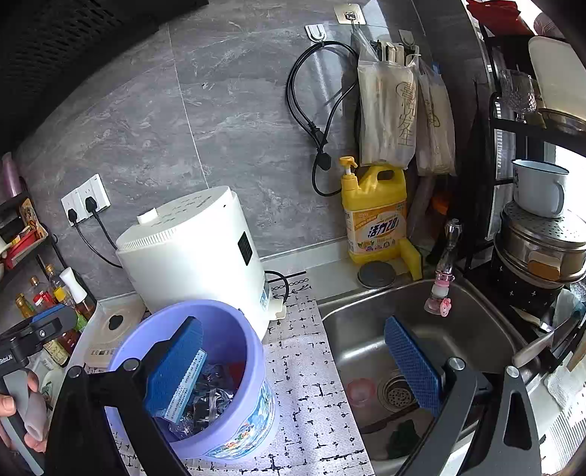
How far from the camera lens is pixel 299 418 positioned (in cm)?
24.4

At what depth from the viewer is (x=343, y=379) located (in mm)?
415

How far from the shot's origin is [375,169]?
429 millimetres

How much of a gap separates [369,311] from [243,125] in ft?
1.495

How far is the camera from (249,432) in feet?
0.543

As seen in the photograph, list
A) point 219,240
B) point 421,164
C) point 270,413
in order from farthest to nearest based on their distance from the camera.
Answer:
point 421,164, point 219,240, point 270,413

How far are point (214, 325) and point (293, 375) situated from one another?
0.498ft

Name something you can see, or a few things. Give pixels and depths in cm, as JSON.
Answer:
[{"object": "sink", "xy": [477, 331], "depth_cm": 32.4}]

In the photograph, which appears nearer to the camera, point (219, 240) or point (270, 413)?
point (270, 413)

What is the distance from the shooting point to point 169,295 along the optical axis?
0.932ft

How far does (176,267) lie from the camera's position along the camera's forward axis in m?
0.268

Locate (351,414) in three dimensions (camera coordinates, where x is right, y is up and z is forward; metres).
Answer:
(0.079, -0.237, 0.238)

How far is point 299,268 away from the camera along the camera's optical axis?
557 mm

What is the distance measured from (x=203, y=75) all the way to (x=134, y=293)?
584mm

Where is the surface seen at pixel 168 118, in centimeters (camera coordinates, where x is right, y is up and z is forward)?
(-25.6, 25.2, 38.1)

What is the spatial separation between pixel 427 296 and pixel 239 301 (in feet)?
1.275

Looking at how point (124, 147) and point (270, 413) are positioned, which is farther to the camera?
point (124, 147)

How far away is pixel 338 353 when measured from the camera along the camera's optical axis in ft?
1.482
